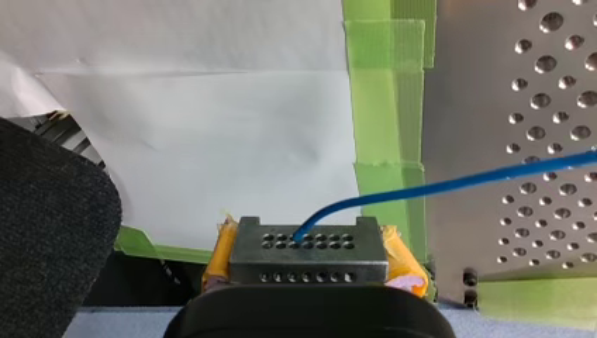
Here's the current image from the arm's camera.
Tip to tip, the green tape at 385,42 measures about 0.037 meters.
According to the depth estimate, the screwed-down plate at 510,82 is 0.210 meters from the camera.
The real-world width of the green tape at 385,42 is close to 0.024 meters.
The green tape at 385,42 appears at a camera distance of 0.215 meters.
